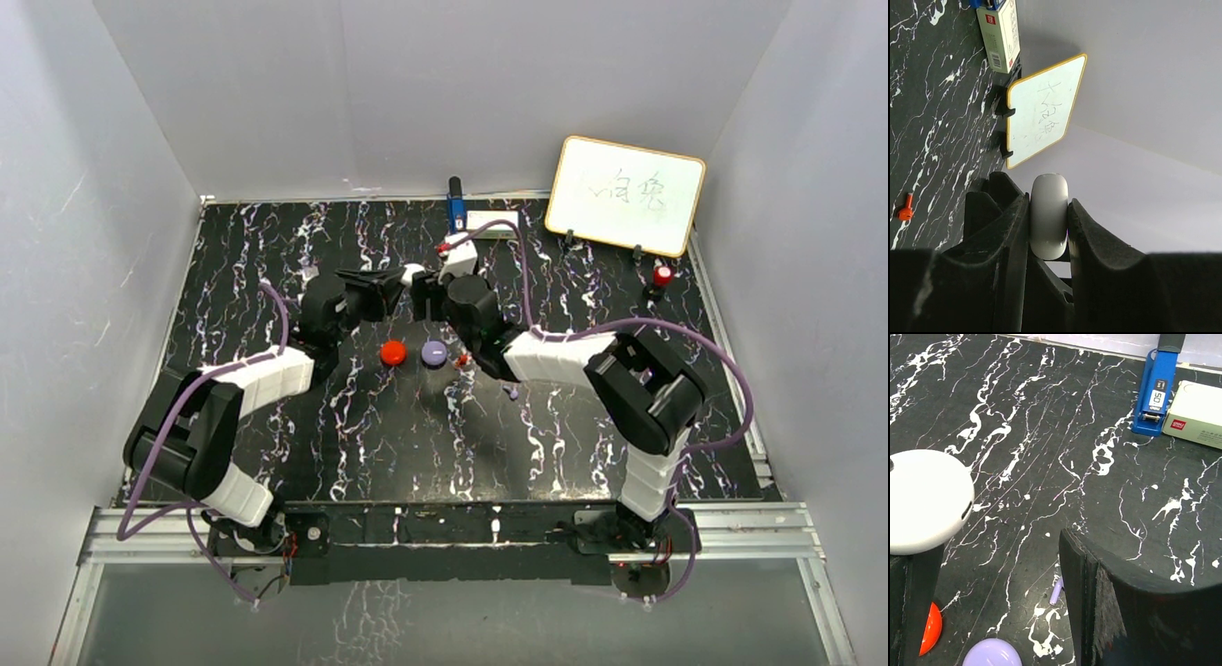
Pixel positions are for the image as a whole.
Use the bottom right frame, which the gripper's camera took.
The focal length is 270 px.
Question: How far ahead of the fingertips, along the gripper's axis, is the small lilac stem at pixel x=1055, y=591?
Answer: 1.2cm

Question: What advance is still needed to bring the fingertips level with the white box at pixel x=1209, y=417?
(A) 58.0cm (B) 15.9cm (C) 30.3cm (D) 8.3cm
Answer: (B) 15.9cm

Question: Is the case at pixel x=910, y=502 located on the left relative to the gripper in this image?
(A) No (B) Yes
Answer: (B) Yes

